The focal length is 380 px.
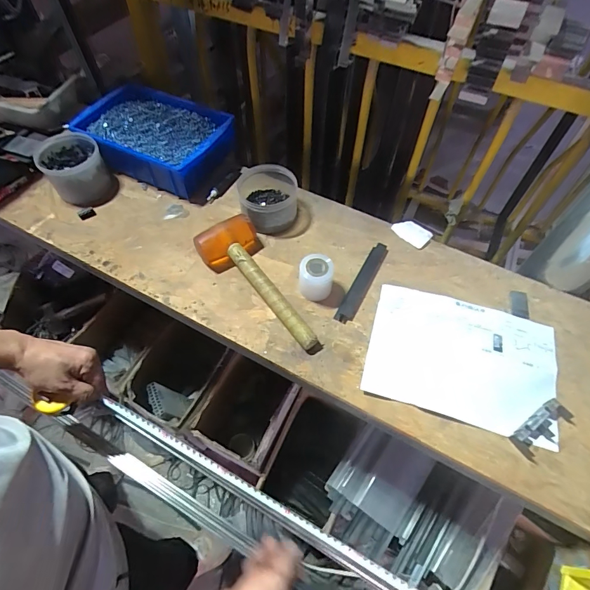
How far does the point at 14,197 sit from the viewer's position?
822mm

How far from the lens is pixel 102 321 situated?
129.5 centimetres

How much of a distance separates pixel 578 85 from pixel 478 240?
133.3cm

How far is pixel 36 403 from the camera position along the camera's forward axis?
0.540m

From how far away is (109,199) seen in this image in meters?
0.838

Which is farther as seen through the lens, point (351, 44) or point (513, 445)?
point (351, 44)

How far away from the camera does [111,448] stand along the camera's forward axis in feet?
2.139

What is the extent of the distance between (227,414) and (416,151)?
0.957m

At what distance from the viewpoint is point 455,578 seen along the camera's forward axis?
2.627 feet

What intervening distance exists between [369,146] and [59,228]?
34.66 inches

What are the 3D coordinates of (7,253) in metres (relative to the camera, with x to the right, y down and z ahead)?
(-1.553, -0.225, 2.033)

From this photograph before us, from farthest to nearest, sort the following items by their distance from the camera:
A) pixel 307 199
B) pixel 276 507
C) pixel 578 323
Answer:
pixel 307 199
pixel 578 323
pixel 276 507

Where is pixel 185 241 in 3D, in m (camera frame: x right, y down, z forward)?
(-0.215, -0.105, 0.739)

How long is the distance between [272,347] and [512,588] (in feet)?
3.463

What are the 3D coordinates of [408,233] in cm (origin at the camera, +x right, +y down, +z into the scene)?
(22.3, -12.0, 73.5)

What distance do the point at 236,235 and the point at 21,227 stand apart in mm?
471

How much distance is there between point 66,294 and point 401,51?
1.280m

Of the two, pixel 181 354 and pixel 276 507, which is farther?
pixel 181 354

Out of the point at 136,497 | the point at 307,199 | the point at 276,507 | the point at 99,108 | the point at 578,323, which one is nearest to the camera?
the point at 276,507

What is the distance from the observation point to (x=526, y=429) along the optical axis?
535mm

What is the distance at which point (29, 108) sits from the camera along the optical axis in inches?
36.85

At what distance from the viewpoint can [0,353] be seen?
0.487 meters
